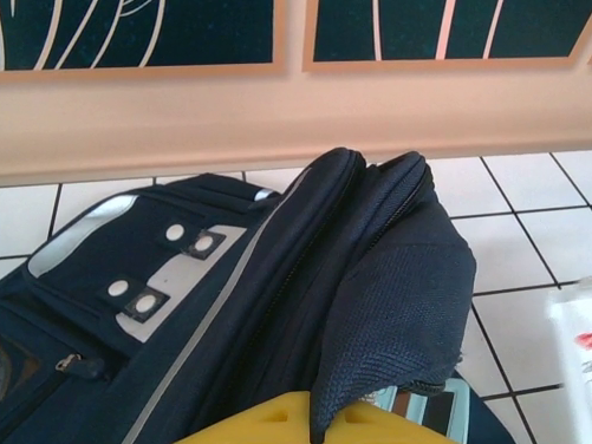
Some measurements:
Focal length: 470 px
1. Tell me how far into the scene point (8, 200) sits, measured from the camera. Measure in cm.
50.1 cm
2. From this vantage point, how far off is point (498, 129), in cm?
61.5 cm
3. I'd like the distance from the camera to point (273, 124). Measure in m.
0.555 m
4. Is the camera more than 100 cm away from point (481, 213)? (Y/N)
N
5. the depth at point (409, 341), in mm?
94 mm
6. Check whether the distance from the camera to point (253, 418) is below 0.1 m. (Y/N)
Y
